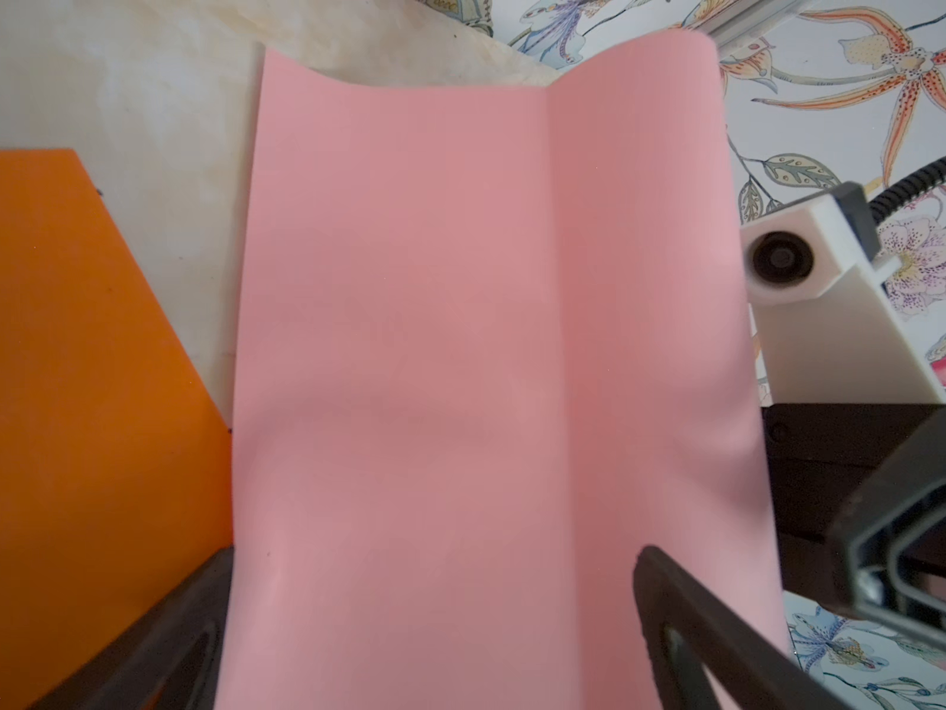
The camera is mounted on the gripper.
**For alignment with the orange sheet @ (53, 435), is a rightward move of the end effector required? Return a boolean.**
False

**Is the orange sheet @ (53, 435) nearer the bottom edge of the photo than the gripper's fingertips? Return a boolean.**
False

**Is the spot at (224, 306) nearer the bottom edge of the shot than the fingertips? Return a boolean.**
False

